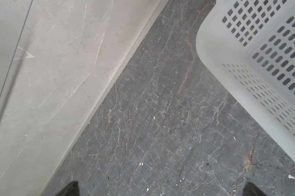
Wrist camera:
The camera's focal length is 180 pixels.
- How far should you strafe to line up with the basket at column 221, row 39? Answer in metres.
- right: 0.086 metres
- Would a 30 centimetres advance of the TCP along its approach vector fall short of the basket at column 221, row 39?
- no
